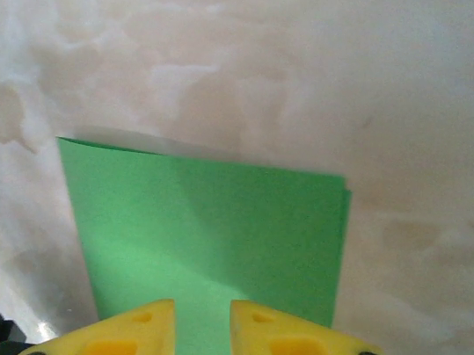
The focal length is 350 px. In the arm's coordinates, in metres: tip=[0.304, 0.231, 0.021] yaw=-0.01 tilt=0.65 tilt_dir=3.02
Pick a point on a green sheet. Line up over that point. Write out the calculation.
Green sheet: at (198, 233)
Spot straight below the gripper: (226, 295)
Gap right in the picture ≈ -0.009 m
Gap up in the picture ≈ 0.018 m
Picture right, in the arm's axes = (cos(yaw), sin(yaw)) = (cos(-0.01), sin(-0.01)) = (1.000, -0.010)
Picture up, in the arm's axes = (-sin(yaw), cos(yaw)) = (0.010, 1.000)
Move = gap right · picture right + gap up · picture up = -0.009 · (1.000, -0.010) + 0.018 · (0.010, 1.000) = (-0.009, 0.018) m
Goal = tip + move = (0.304, 0.231) + (-0.009, 0.018) = (0.295, 0.249) m
Length of the move = √((-0.009)² + 0.018²) = 0.02012 m
Lined up before moving (within 0.02 m)? 0.02012 ≥ 0.02, so no
